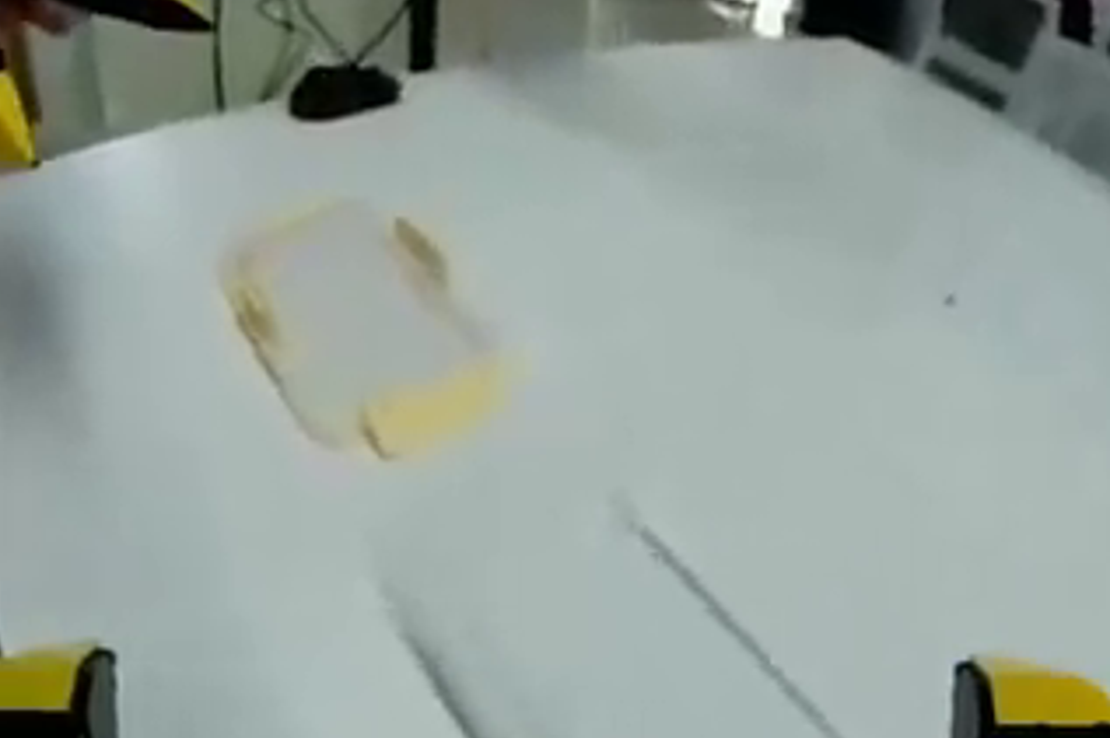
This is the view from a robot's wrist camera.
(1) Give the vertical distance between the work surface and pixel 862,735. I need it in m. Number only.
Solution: 0.000
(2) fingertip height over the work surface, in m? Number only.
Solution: 0.130
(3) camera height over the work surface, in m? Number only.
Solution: 0.253
